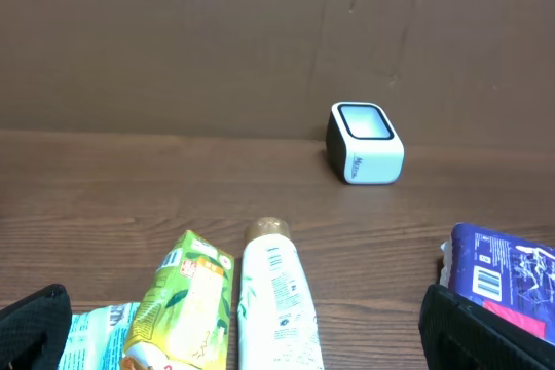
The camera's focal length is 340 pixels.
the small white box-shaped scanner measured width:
11.0 centimeters
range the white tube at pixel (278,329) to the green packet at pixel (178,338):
7.0 centimeters
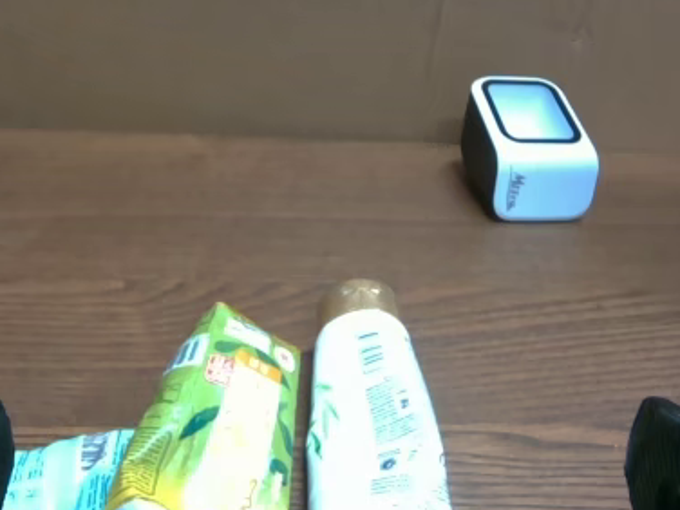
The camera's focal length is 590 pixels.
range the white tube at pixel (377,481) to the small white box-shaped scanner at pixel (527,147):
33.2 centimeters
